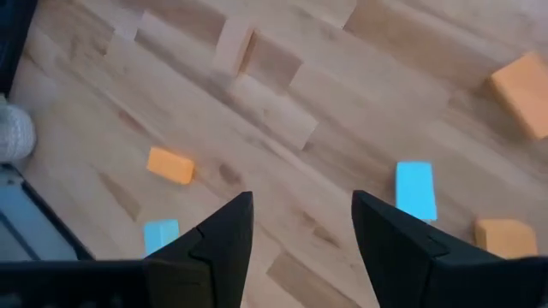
Estimate how far from the lens the teal block at <414, 190> is.
0.229 metres
the orange block at <505, 235> or the surface at <399, 282> nearer to camera
The surface at <399, 282>
Compute the depth of the surface at <517, 153> in camera coordinates.
0.230 metres
The surface at <284, 56> closer than 0.4 metres to the lens?
Yes
Estimate the camera's range to the surface at <467, 54>.
0.239 metres
